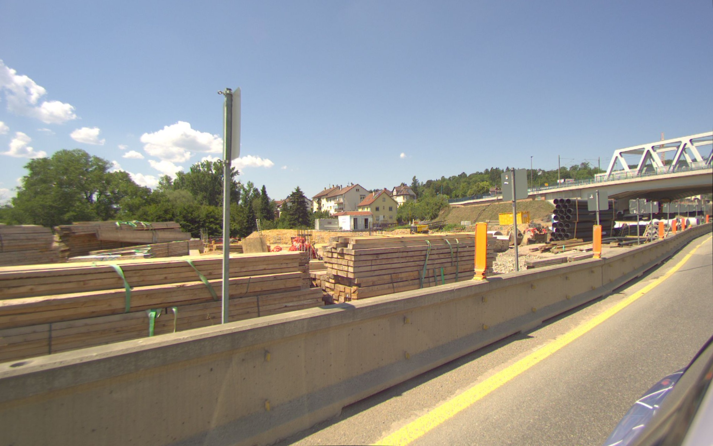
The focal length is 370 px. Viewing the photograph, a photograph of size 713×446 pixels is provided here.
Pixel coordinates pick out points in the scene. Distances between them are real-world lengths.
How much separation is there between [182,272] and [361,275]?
3576 mm

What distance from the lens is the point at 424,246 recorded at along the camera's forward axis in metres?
8.87

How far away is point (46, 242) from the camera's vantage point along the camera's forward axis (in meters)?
9.18

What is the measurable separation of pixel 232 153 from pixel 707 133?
315 ft

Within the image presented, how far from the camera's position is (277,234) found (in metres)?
43.1

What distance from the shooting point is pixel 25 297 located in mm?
4438

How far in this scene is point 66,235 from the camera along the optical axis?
10607 mm

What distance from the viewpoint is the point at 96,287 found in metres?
4.90

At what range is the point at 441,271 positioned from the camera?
365 inches

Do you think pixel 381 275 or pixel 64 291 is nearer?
pixel 64 291

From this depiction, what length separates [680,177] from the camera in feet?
194

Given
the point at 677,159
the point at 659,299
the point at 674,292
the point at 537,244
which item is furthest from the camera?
the point at 677,159

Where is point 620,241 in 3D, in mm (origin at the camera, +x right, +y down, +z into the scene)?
(16200, 1320, 22234)

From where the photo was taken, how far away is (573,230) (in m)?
22.1

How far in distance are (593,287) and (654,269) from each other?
254 inches

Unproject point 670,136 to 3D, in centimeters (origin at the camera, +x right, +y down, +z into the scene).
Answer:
(6471, -1604, 7486)

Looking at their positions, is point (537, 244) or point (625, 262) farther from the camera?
point (537, 244)

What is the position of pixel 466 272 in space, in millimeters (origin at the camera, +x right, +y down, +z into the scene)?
(3074, 1384, 9862)

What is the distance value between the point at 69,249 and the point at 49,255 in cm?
143

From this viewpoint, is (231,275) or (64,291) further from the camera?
(231,275)

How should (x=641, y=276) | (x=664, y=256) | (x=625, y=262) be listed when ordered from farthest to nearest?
(x=664, y=256) → (x=641, y=276) → (x=625, y=262)

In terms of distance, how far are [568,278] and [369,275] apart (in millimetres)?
3706

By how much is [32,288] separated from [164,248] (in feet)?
28.7
